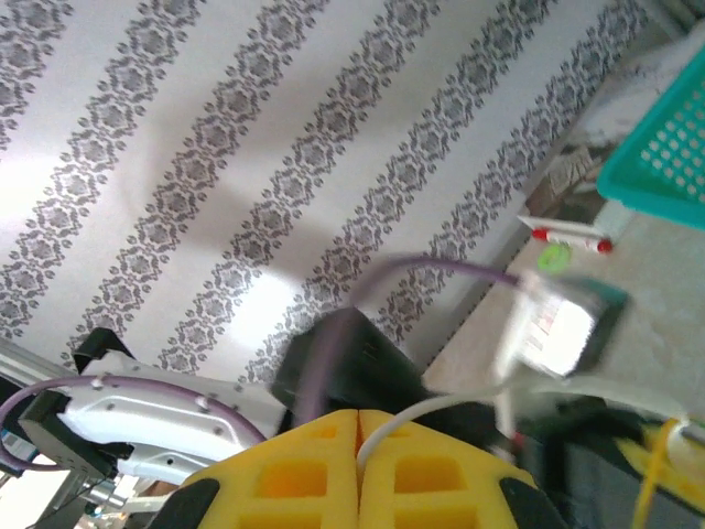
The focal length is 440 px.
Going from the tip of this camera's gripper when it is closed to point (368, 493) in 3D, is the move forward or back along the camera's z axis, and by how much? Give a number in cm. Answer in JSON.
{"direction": "back", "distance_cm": 3.3}

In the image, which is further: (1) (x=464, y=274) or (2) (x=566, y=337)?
(1) (x=464, y=274)

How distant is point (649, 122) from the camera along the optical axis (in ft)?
1.299

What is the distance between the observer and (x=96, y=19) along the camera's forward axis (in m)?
0.581

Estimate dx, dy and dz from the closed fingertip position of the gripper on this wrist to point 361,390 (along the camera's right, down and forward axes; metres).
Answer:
(0.004, 0.024, 0.118)

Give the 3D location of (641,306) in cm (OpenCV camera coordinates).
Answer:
(28.3, 3.7, 42.1)

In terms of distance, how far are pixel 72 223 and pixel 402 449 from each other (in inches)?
29.05

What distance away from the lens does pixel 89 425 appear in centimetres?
33.4

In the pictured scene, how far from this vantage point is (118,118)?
2.036 feet

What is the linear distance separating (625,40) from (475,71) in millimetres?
235

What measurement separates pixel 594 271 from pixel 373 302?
346 millimetres

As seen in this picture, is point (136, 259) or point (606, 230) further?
point (136, 259)

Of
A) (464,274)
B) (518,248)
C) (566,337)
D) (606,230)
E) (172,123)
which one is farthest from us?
(464,274)

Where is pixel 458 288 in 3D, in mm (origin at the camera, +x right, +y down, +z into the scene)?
(182, 33, 745)

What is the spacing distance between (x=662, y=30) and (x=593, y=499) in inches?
30.07

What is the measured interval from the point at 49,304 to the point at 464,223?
687 mm

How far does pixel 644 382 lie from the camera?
0.375 m

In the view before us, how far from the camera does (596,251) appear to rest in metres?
0.517

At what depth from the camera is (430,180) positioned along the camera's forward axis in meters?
0.689

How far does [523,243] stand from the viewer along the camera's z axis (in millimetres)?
678

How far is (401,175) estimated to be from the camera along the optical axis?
68.3cm

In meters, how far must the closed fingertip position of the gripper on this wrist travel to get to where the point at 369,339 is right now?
0.127

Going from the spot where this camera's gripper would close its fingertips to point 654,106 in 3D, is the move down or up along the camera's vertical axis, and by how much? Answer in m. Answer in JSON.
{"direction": "up", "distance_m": 0.187}

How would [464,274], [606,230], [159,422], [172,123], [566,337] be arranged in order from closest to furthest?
[566,337], [159,422], [606,230], [172,123], [464,274]

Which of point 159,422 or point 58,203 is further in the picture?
point 58,203

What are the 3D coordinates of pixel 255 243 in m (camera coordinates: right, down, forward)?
(-0.156, -0.042, 0.693)

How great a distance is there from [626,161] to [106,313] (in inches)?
29.40
